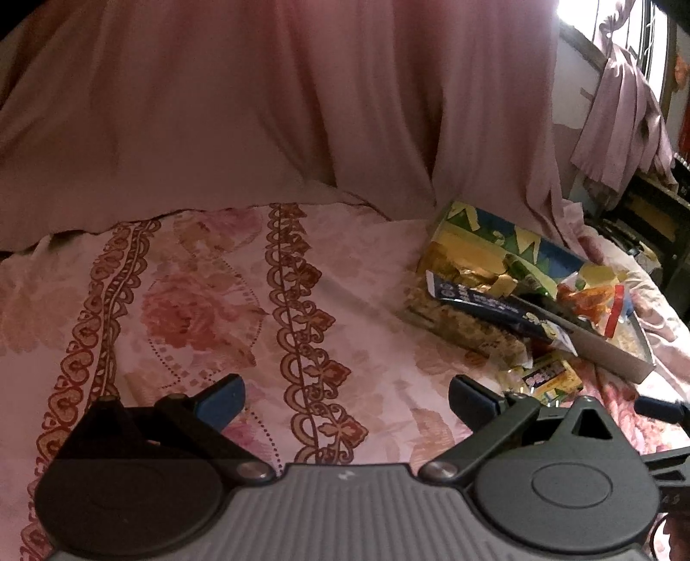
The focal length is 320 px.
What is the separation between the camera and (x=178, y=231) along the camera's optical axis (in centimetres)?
30.4

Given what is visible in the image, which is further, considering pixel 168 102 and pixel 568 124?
pixel 568 124

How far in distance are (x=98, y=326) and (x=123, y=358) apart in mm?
47

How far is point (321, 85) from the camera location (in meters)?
0.394

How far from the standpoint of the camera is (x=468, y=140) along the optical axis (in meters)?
0.543

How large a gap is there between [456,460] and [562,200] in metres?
0.720

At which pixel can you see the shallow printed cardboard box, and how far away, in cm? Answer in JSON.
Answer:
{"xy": [604, 350], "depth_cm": 28.0}

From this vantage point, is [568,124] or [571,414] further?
[568,124]

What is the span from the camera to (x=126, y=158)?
1.120 ft

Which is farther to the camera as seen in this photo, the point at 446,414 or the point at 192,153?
the point at 192,153

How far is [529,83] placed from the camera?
0.439 metres

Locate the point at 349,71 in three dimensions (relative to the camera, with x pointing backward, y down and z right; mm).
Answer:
(-399, -347, 4)

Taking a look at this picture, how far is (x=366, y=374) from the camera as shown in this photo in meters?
0.236

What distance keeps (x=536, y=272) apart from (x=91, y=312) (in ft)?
1.854

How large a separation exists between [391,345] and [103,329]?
23.6 cm

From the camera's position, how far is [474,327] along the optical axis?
0.268m

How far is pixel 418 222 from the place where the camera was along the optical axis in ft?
1.601

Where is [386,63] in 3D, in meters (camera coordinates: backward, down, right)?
(-0.423, -0.392, 0.065)

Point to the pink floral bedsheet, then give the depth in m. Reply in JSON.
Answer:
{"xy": [194, 302], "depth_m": 0.244}
